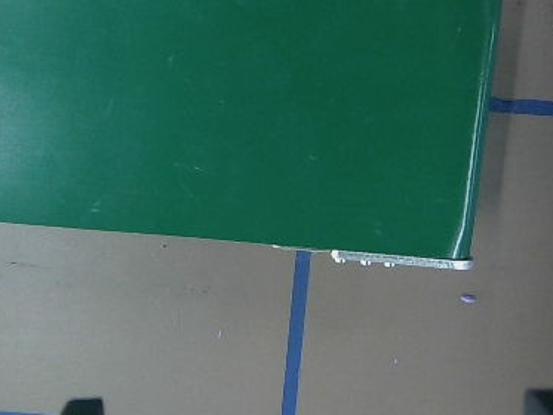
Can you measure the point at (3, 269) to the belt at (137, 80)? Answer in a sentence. The vector from the point at (3, 269) to the belt at (137, 80) has a length of 17.7 centimetres.
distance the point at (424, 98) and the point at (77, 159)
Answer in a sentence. The point at (77, 159) lies at a distance from the point at (424, 98) of about 19.5 centimetres.
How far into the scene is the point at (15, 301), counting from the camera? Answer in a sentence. Seen from the camera, the point at (15, 301) lies at a depth of 46.3 centimetres.
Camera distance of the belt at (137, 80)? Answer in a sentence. By my estimate, the belt at (137, 80) is 36.9 centimetres from the camera.
